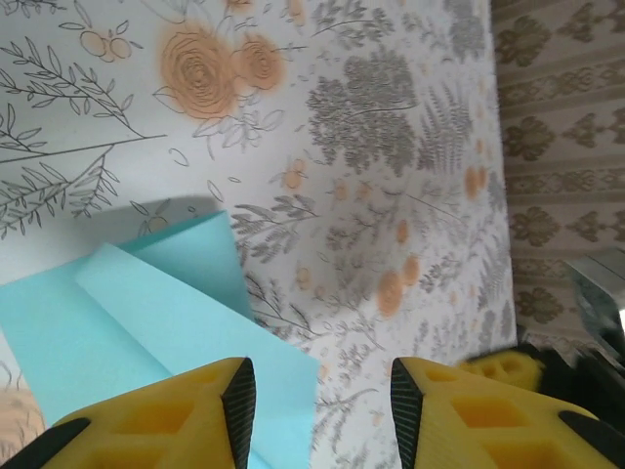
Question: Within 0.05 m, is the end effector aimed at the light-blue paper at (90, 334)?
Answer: No.

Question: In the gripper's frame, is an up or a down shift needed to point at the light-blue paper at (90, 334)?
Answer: Down.

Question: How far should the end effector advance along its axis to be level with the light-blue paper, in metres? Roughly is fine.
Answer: 0.05 m.

